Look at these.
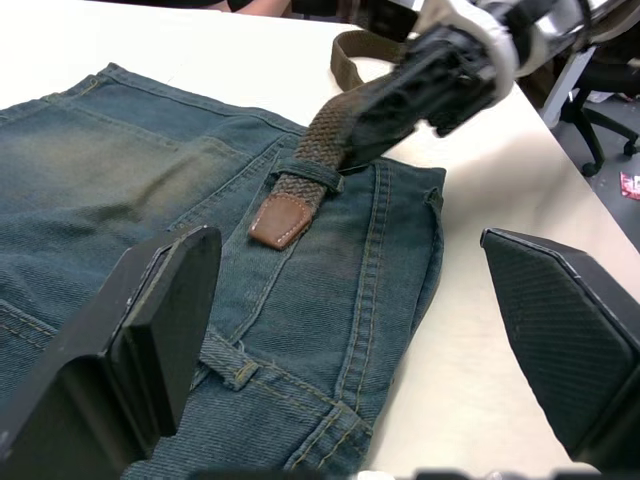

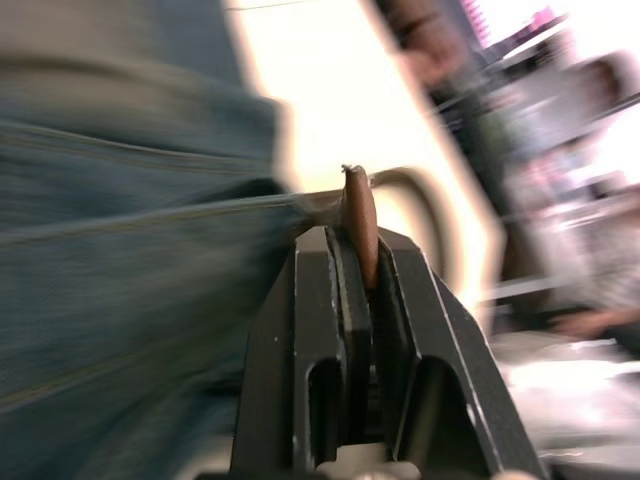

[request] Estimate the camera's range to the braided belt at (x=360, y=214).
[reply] I'd say 7.7 cm.
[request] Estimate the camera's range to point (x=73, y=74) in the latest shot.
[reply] Maybe 16.6 cm.
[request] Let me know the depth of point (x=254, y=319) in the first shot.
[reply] The camera is 20.8 cm from point (x=254, y=319) in the first shot.
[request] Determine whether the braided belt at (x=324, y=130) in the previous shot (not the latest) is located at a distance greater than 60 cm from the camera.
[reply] no
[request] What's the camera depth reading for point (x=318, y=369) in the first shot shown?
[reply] Depth: 19.0 cm.
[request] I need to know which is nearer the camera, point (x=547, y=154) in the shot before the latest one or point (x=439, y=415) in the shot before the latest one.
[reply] Point (x=439, y=415) in the shot before the latest one is closer to the camera.
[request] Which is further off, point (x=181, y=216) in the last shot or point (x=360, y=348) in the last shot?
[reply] Probably point (x=181, y=216) in the last shot.
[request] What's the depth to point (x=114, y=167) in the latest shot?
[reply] Roughly 16.0 cm from the viewpoint.
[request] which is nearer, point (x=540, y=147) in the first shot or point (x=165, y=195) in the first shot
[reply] I'd say point (x=165, y=195) in the first shot.
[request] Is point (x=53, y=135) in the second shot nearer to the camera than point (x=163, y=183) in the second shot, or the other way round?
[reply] Point (x=53, y=135) in the second shot.
